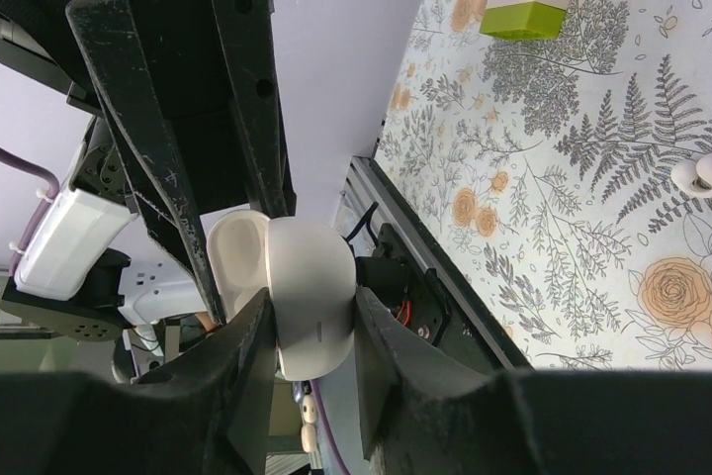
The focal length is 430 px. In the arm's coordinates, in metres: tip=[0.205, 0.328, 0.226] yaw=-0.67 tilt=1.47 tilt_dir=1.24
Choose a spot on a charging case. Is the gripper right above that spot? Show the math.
Charging case: pixel (286, 254)
Going straight down, the gripper lands at: (315, 294)
Offset right in the picture ≈ 0.029 m, ignoring height (the point only appears left of the landing spot because of the viewpoint)
Offset up in the picture ≈ 0.004 m
Picture right, in the arm's axes = (cos(yaw), sin(yaw)) = (cos(-0.67), sin(-0.67)) = (0.784, -0.621)
Picture up, in the arm's axes = (-sin(yaw), cos(yaw)) = (0.621, 0.784)
Move = offset right × picture right + offset up × picture up = 0.029 × (0.784, -0.621) + 0.004 × (0.621, 0.784) = (0.025, -0.015) m
Target = tip + move = (0.205, 0.328) + (0.025, -0.015) = (0.230, 0.313) m
Length of the move = √(0.025² + (-0.015)²) = 0.029 m
Lined up (within 0.02 m)? 0.029 ≥ 0.02, so no
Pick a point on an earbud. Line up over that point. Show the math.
Earbud: pixel (702, 177)
Going straight down, the gripper lands at: (315, 294)
Offset right in the picture ≈ 0.008 m
Offset up in the picture ≈ 0.072 m
Picture right, in the arm's axes = (cos(yaw), sin(yaw)) = (cos(-0.67), sin(-0.67)) = (0.784, -0.621)
Picture up, in the arm's axes = (-sin(yaw), cos(yaw)) = (0.621, 0.784)
Move = offset right × picture right + offset up × picture up = 0.008 × (0.784, -0.621) + 0.072 × (0.621, 0.784) = (0.051, 0.051) m
Target = tip + move = (0.205, 0.328) + (0.051, 0.051) = (0.256, 0.379) m
Length of the move = √(0.051² + 0.051²) = 0.072 m
Lined up before the move (within 0.02 m)? 0.072 ≥ 0.02, so no
